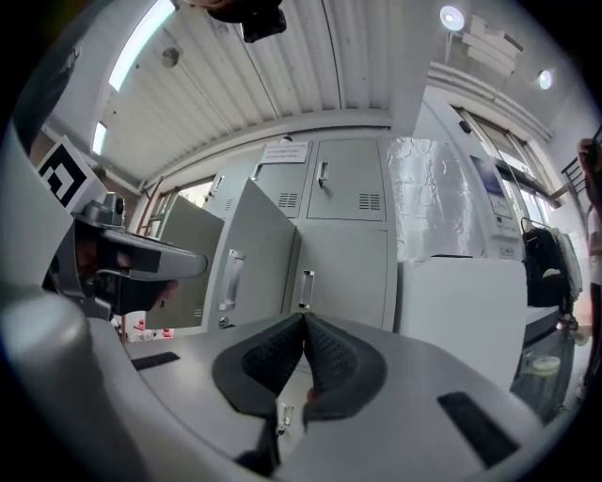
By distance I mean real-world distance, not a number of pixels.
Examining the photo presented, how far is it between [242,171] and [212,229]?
1.252ft

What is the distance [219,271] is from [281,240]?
0.212 metres

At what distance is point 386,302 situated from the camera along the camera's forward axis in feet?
1.116

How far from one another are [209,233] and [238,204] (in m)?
0.329

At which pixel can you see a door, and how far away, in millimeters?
(246, 259), 279 millimeters

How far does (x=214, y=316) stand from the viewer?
203 millimetres

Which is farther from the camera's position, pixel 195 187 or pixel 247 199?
pixel 195 187

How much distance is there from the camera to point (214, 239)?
0.504 m

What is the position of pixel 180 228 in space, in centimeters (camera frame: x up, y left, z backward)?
(4.4, 39.6, -37.0)

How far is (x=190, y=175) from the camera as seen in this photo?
6.958 feet

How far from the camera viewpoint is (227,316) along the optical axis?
0.742 ft

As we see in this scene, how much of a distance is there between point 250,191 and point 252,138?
1825 millimetres

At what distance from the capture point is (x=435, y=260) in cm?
29.2

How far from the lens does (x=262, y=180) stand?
22.72 inches

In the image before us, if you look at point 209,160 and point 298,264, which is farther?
point 209,160

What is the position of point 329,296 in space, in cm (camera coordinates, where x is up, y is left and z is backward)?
(-15.3, -7.2, -38.5)

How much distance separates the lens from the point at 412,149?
0.530 meters
